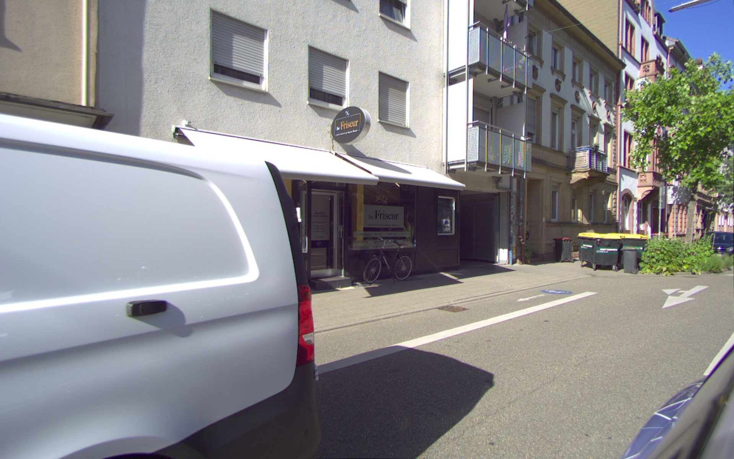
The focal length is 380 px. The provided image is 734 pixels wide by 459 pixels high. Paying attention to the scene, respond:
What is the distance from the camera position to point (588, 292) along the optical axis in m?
9.11

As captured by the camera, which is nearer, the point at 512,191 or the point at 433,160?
the point at 433,160

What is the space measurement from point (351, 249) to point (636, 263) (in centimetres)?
1095

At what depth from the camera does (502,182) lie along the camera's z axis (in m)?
14.4

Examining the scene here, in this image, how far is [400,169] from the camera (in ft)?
31.2

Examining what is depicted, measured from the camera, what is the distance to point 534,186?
55.5ft

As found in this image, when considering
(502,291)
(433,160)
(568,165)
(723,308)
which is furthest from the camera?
(568,165)

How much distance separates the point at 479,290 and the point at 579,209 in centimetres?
1338

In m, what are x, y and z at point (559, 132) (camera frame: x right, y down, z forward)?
(9.40, -4.24, 18.09)

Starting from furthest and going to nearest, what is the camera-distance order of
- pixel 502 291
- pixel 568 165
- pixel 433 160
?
pixel 568 165
pixel 433 160
pixel 502 291

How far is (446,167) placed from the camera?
1194 cm

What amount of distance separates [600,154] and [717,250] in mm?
6044

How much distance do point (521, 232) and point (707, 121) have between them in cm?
729

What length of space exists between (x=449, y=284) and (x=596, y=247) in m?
7.90

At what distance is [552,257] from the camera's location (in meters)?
16.9

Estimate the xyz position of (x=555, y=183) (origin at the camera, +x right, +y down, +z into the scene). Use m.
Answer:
(8.97, -1.87, 17.63)

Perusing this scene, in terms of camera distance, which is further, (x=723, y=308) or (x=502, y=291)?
(x=502, y=291)

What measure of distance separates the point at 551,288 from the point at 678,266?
7218 millimetres

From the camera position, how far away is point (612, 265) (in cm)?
1513

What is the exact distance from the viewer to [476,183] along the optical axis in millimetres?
13351

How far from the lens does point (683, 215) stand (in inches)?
1335

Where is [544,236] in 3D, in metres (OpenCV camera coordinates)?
(7.98, 0.48, 16.61)

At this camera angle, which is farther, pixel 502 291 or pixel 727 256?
pixel 727 256
